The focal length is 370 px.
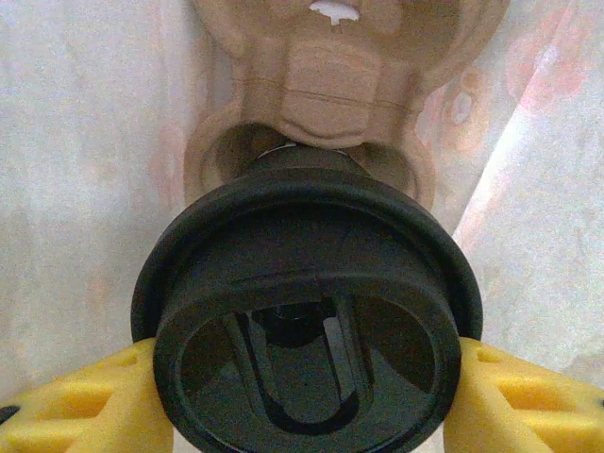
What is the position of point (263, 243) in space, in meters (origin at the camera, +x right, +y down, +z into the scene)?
(-0.008, 0.004, 0.077)

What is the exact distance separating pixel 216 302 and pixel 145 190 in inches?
5.81

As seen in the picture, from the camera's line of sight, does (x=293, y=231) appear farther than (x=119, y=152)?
No

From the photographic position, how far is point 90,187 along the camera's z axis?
0.20 m

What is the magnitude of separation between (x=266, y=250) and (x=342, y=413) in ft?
0.14

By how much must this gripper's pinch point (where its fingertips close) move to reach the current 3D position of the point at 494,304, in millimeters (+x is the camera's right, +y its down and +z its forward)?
(125, 17, 149)

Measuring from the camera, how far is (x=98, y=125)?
18.0 centimetres

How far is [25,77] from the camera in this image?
169 mm

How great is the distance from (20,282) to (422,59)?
25.1 centimetres

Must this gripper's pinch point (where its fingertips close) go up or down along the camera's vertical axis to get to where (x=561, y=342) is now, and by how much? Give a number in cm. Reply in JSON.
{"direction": "down", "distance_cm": 4.8}

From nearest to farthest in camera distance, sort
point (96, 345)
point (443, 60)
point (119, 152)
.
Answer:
point (443, 60), point (119, 152), point (96, 345)

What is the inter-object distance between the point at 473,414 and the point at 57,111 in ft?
0.68

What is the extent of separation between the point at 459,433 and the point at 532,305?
0.653 ft

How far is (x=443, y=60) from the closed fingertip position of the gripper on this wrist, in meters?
0.11

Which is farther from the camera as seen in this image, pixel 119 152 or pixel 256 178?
pixel 119 152

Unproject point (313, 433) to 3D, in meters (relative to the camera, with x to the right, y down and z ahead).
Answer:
(0.003, 0.050, 0.088)

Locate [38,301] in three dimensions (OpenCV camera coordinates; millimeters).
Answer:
(-165, 47, 230)

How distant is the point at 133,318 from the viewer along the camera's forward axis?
3.64 inches

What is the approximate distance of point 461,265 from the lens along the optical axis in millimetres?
88

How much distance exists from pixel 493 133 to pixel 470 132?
0.039ft

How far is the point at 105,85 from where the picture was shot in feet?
0.56

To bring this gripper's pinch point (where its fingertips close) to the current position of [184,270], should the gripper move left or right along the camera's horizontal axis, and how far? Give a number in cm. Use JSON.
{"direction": "left", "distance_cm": 2.8}

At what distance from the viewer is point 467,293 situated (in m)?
0.09

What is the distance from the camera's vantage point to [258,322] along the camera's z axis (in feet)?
0.26

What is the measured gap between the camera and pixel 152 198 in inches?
7.84

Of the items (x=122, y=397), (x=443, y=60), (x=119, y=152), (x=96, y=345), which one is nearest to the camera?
(x=122, y=397)

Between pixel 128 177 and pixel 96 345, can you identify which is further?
pixel 96 345
